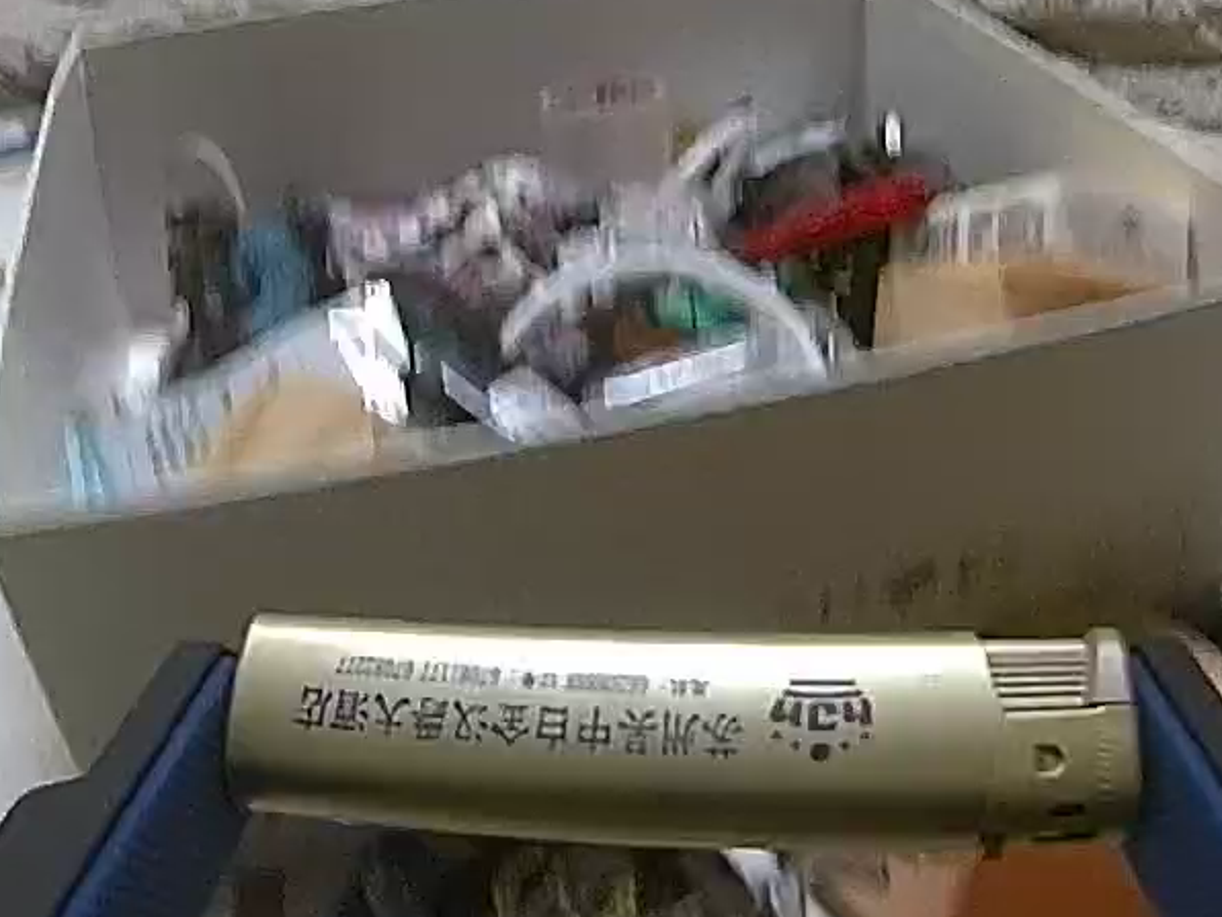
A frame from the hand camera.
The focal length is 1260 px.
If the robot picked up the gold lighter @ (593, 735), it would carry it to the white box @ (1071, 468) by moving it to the right in the frame.
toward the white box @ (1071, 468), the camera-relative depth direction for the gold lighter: farther
